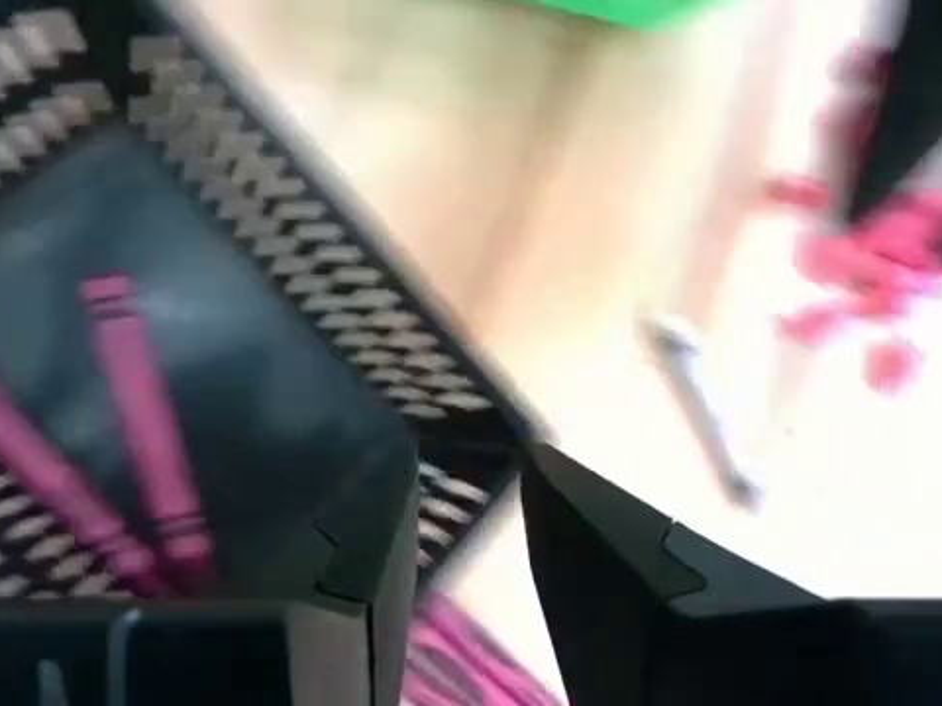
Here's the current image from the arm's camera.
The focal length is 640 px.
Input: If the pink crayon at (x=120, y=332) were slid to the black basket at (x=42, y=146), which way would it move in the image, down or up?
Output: up
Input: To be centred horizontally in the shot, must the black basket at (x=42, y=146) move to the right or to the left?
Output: right
